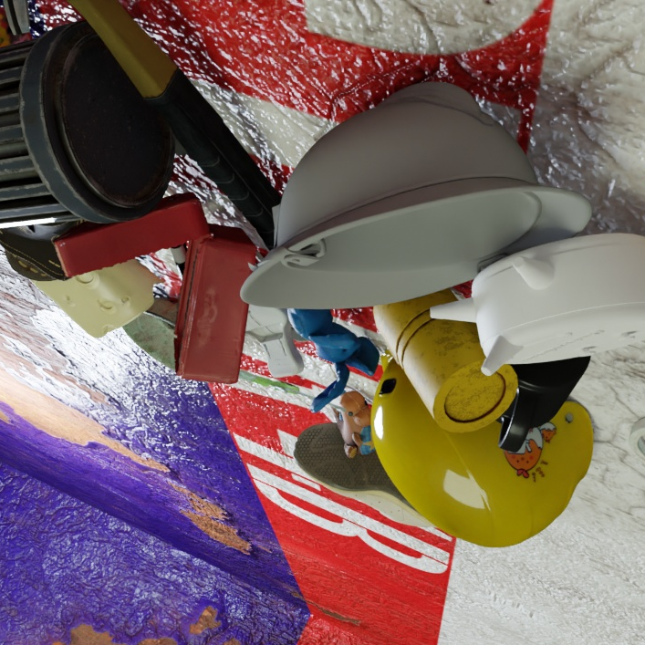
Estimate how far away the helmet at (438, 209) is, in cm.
55.8
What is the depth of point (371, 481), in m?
1.070
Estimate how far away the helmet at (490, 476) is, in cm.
84.9
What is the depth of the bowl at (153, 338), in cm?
106.6
